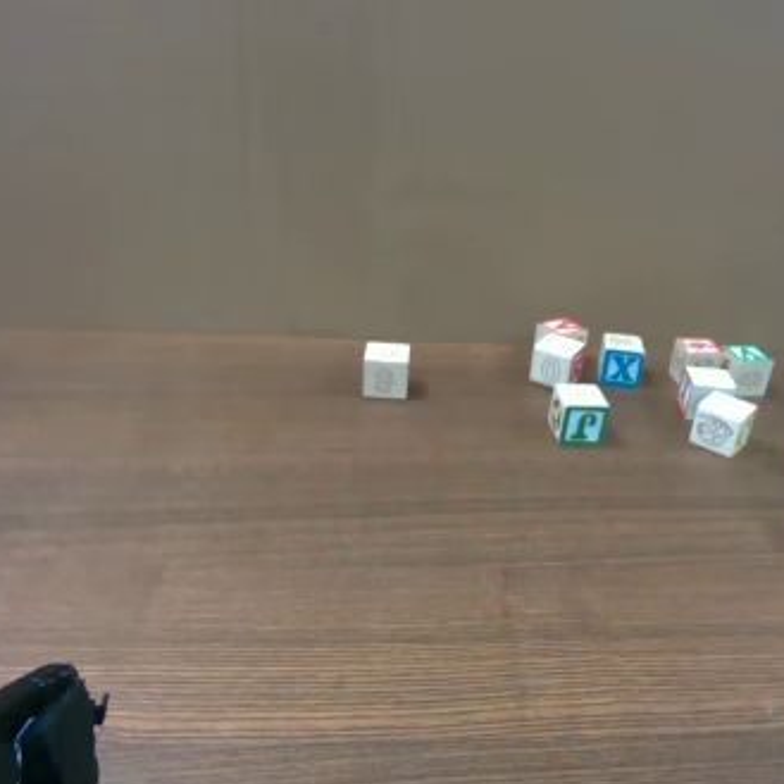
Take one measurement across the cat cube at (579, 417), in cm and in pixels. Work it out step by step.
True size ≈ 3.9 cm
Edges: (579, 384), (579, 444)
Size in pixels = 444 − 384 = 60 px
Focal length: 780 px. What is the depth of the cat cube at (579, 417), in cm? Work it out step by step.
Depth = focal length × true size ÷ size in pixels = 780 × 3.9 ÷ 60 = 50.7 cm
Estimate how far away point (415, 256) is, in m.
0.601
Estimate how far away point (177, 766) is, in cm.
28.0
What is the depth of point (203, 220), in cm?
57.1
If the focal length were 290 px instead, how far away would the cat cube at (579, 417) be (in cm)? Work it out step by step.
Depth = focal length × true size ÷ size in pixels = 290 × 3.9 ÷ 60 = 18.9 cm
